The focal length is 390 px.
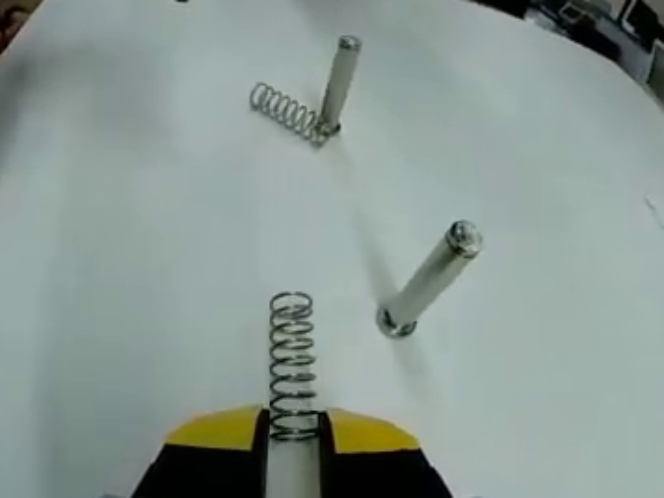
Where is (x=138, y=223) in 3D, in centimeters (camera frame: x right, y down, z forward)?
(-8.2, -1.1, 15.3)

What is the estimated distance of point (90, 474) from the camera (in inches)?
3.68

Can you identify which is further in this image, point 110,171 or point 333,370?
point 110,171

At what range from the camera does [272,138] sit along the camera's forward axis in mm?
205

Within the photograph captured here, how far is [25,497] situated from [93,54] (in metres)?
0.279

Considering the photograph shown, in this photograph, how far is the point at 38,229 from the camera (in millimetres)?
137

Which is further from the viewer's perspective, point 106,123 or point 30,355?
point 106,123

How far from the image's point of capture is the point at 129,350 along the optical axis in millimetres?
122

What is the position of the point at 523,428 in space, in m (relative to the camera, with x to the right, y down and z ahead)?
(0.084, 0.076, 0.142)

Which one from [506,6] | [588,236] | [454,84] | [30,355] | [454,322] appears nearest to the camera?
[30,355]

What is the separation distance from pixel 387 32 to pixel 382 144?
196 mm

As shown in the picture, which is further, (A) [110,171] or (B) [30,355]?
(A) [110,171]

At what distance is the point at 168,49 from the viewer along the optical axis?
0.795 ft

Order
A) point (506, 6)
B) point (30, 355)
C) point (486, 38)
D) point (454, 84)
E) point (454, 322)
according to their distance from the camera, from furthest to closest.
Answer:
point (506, 6), point (486, 38), point (454, 84), point (454, 322), point (30, 355)

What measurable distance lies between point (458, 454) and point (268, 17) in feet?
1.154

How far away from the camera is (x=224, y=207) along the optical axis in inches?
6.69

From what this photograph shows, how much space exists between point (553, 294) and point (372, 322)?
0.112m

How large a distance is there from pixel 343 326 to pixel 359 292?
1.7 centimetres

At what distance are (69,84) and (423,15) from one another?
40.4cm

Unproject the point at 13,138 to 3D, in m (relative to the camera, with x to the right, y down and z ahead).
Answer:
(-0.178, -0.063, 0.162)

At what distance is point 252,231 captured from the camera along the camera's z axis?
166 mm

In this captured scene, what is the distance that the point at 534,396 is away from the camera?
0.152 m

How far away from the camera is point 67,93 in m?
0.192
